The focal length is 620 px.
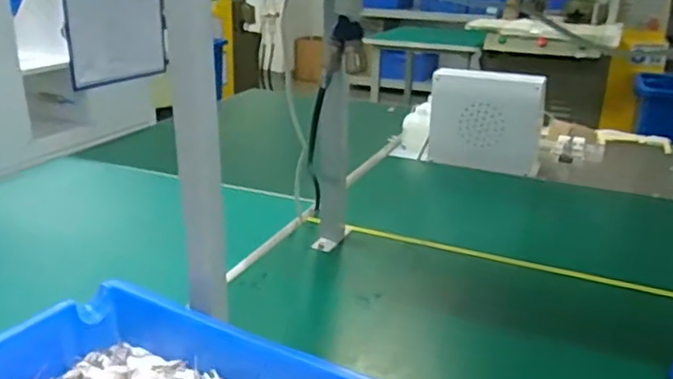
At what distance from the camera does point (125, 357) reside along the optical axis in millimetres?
640

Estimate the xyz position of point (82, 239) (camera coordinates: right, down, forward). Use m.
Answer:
(-0.470, 0.092, 1.143)

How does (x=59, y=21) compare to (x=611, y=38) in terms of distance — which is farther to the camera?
(x=611, y=38)

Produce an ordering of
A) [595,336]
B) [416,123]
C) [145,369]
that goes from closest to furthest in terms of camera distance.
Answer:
[145,369]
[595,336]
[416,123]

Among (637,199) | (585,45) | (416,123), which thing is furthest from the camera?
(585,45)

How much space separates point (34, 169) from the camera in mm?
1199

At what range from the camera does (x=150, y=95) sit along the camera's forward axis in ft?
4.556

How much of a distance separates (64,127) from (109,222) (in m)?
0.282

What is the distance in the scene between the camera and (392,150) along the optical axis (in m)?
1.443

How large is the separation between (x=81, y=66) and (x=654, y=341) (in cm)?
117.7

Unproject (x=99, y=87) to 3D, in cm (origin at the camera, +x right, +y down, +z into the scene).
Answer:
(-51.5, -22.1, 134.5)

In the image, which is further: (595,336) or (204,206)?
(595,336)

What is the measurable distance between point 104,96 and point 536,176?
94.5 cm

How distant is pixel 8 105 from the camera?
119.5 centimetres

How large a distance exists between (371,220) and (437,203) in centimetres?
14.7

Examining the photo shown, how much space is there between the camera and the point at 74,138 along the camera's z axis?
1312 mm

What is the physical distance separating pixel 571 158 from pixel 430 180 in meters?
0.335

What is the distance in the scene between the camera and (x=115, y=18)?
132.6cm

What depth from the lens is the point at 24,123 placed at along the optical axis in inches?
48.14

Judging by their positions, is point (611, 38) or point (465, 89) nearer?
point (465, 89)

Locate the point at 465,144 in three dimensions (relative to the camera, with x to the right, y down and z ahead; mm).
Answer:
(269, -94, 1290)

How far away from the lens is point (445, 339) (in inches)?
34.30

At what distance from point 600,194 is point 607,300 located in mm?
493
